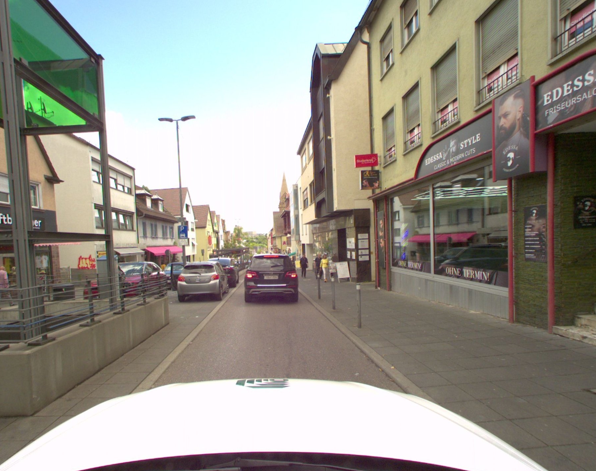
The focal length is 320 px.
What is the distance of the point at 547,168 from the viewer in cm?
569

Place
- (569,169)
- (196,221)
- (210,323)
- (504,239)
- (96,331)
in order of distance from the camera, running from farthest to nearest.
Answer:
(196,221), (210,323), (504,239), (569,169), (96,331)

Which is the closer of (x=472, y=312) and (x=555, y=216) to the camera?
(x=555, y=216)

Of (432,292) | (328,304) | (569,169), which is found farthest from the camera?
(328,304)

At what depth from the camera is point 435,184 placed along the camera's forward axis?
9538 mm

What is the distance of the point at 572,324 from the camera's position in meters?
5.58

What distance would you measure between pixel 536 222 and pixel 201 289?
925 cm

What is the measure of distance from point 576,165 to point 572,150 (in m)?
0.24

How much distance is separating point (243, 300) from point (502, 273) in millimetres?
7748

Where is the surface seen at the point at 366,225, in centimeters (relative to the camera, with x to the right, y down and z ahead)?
(327, -47, 1661)

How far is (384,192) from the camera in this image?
11.6 meters

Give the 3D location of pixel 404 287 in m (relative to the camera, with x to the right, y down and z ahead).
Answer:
(3.46, 1.75, 11.23)

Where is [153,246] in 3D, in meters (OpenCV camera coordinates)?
(-16.06, 1.24, 33.71)

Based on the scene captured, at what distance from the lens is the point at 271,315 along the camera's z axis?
8.54m

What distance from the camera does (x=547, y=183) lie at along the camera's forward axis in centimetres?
568

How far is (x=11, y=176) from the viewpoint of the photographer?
374cm

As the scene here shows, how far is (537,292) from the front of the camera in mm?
6015

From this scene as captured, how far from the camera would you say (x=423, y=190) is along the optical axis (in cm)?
1098

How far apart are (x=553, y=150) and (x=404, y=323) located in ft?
12.5

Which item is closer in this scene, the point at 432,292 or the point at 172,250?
the point at 432,292

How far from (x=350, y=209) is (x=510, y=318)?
1064 centimetres

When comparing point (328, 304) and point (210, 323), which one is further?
point (328, 304)

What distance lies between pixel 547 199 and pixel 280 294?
289 inches
